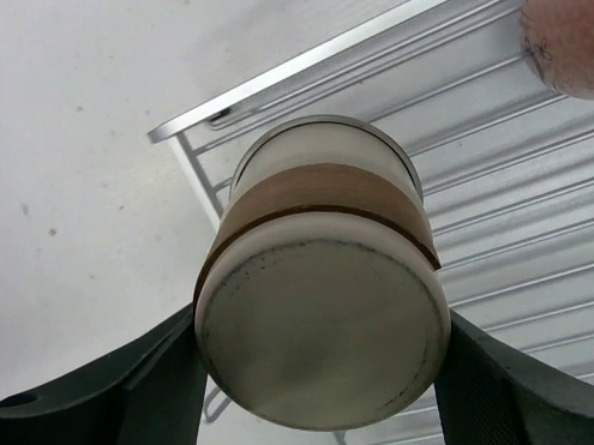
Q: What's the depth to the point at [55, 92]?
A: roughly 34.1 centimetres
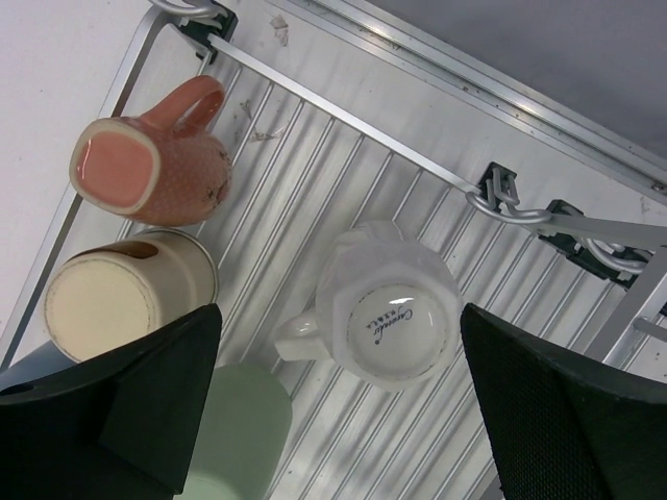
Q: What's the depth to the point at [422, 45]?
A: roughly 33.5 centimetres
